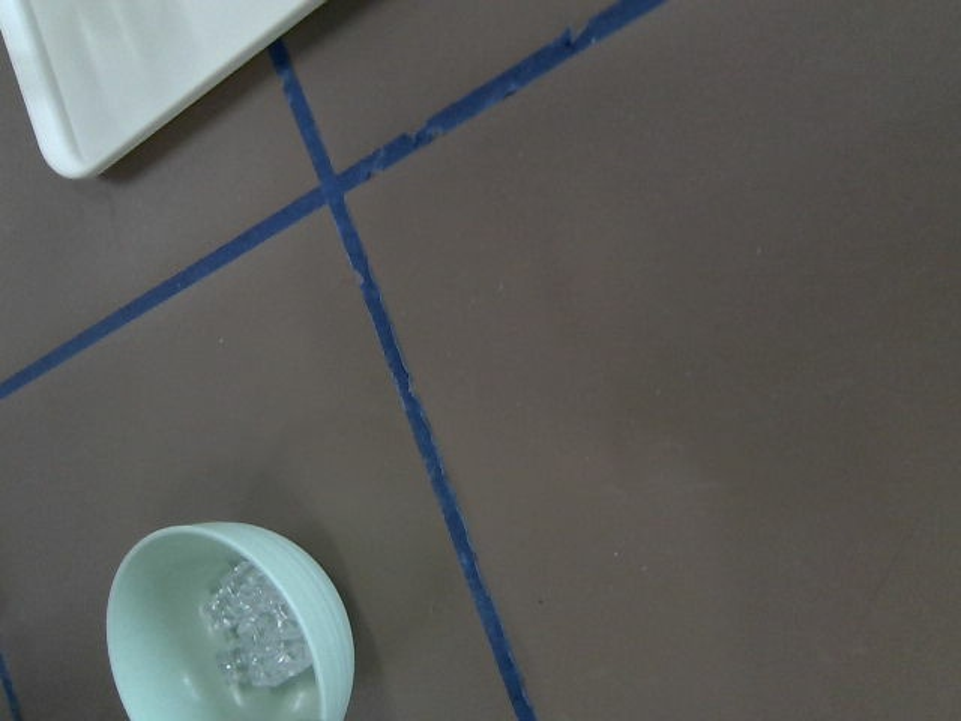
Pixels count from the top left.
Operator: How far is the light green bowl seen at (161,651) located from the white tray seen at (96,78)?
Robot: 31.6 cm
